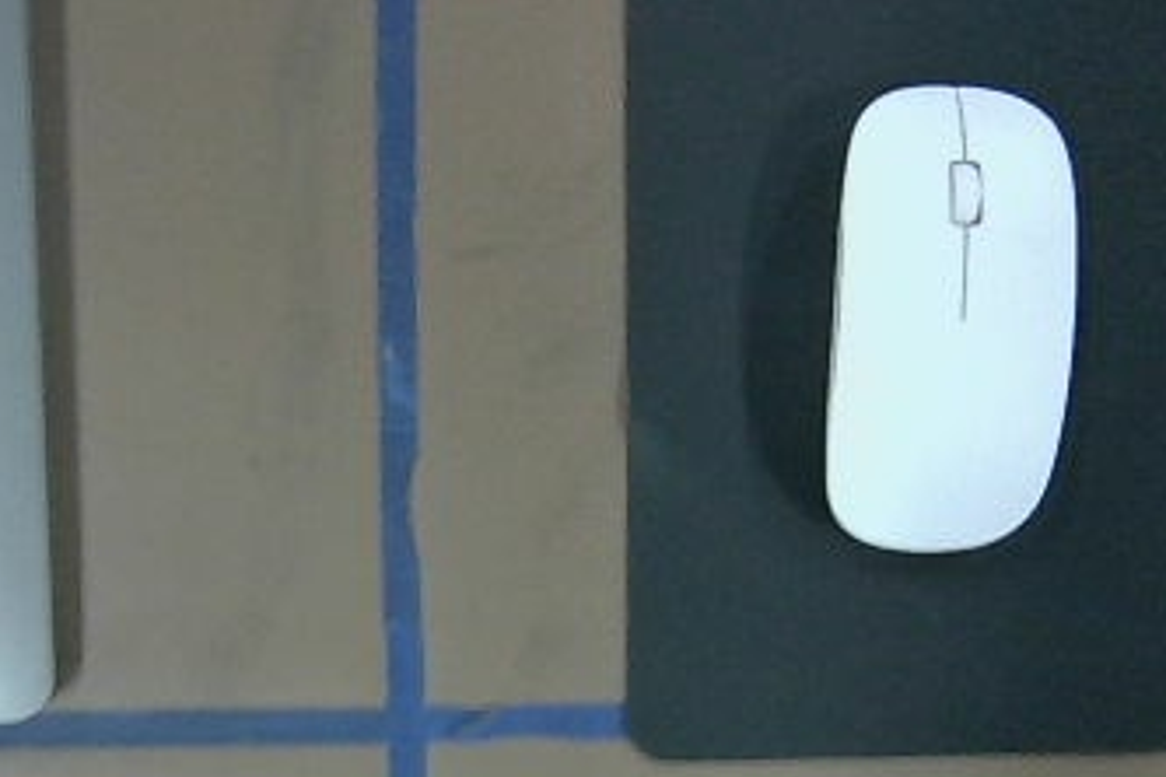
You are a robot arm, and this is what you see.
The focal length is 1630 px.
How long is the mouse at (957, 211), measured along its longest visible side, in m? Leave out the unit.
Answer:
0.111
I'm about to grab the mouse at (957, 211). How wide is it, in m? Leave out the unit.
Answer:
0.058
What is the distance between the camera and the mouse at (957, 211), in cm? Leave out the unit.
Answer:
38.6
